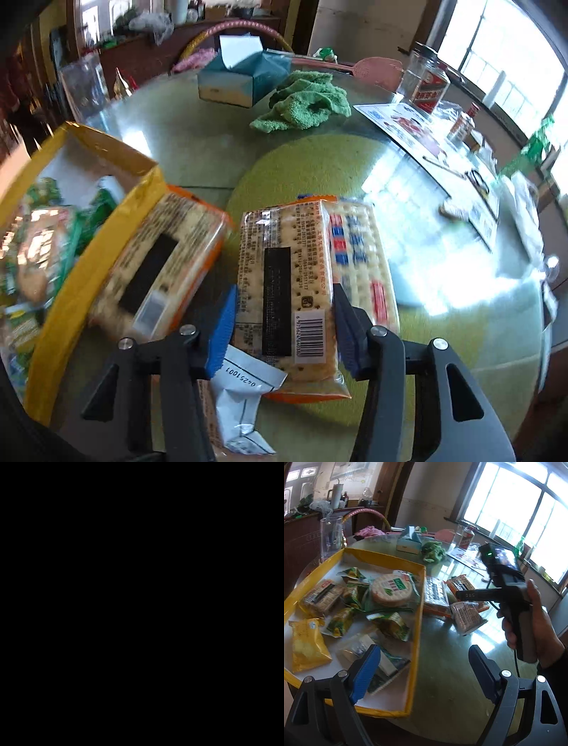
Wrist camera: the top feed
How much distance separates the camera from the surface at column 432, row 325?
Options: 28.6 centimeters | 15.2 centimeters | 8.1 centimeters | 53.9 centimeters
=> 15.2 centimeters
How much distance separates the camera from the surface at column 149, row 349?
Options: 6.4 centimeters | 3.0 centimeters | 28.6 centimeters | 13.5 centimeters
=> 6.4 centimeters
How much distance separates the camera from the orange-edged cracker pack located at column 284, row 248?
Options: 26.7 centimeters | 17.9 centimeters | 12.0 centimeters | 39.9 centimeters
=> 12.0 centimeters
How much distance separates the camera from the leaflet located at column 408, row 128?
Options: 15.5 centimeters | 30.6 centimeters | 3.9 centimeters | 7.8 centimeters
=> 30.6 centimeters
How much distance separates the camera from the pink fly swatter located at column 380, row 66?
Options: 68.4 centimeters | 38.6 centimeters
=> 38.6 centimeters
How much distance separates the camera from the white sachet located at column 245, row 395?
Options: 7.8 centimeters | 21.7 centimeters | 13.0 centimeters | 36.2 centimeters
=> 7.8 centimeters
